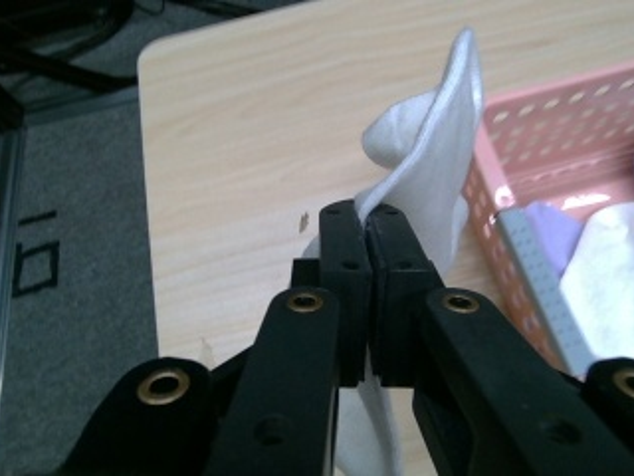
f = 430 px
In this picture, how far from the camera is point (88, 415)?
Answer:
88.2 cm.
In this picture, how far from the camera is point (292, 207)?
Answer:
31.0 cm.
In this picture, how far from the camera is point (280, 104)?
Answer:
35.0 cm.
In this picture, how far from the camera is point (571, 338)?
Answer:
17.4 cm.
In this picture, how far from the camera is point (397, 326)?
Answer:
8.4 cm.
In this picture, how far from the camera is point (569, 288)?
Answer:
25.3 cm.
